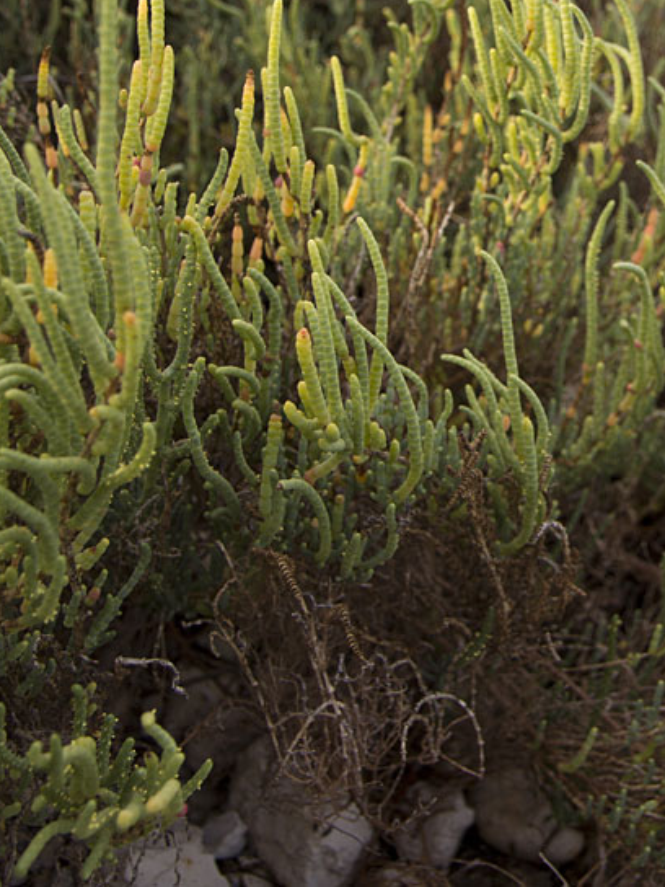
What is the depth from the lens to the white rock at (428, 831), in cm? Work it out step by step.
Edge pixels: (449, 783), (420, 866)
Actual span parallel to the image plane ≈ 3.0 cm
Span in pixels = sqrt((449 - 420)^2 + (866 - 783)^2) = 88 px
Focal length ≈ 1690 px
Depth = focal length * actual span / span in pixels = 1690 * 3.0 / 88 = 57.6 cm
